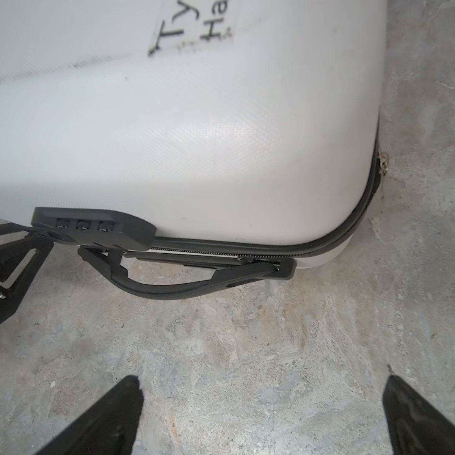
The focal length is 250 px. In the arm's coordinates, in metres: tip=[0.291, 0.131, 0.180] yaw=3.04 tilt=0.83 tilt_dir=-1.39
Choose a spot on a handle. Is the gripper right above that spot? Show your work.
Handle: at (229, 277)
Spot straight below the gripper: (304, 356)
Error right in the image: about -0.037 m
Error up in the image: about 0.055 m
Image right, in the arm's axes = (cos(yaw), sin(yaw)) = (cos(3.04), sin(3.04)) = (-0.995, 0.101)
Image up, in the arm's axes = (-sin(yaw), cos(yaw)) = (-0.101, -0.995)
Move = error right * image right + error up * image up = -0.037 * (-0.995, 0.101) + 0.055 * (-0.101, -0.995) = (0.031, -0.058) m
Target = tip + move = (0.291, 0.131) + (0.031, -0.058) = (0.322, 0.073) m
Length of the move = sqrt(0.031^2 + (-0.058)^2) = 0.066 m
Lined up (within 0.02 m)? 0.066 >= 0.02, so no
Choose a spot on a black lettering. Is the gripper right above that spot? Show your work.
Black lettering: at (179, 14)
Spot straight below the gripper: (304, 356)
Error right in the image: about -0.012 m
Error up in the image: about 0.122 m
Image right, in the arm's axes = (cos(yaw), sin(yaw)) = (cos(3.04), sin(3.04)) = (-0.995, 0.101)
Image up, in the arm's axes = (-sin(yaw), cos(yaw)) = (-0.101, -0.995)
Move = error right * image right + error up * image up = -0.012 * (-0.995, 0.101) + 0.122 * (-0.101, -0.995) = (0.000, -0.123) m
Target = tip + move = (0.291, 0.131) + (0.000, -0.123) = (0.291, 0.008) m
Length of the move = sqrt(0.000^2 + (-0.123)^2) = 0.123 m
Lined up (within 0.02 m)? 0.123 >= 0.02, so no
